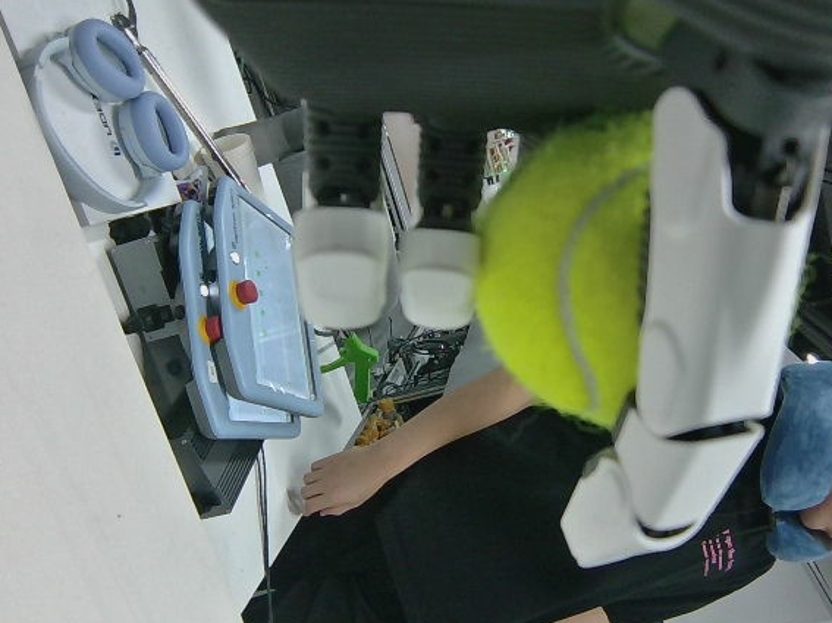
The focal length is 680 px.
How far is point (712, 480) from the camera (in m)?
0.104
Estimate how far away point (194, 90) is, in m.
1.088
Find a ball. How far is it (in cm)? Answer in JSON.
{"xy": [565, 227], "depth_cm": 11.2}
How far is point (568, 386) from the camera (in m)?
0.124
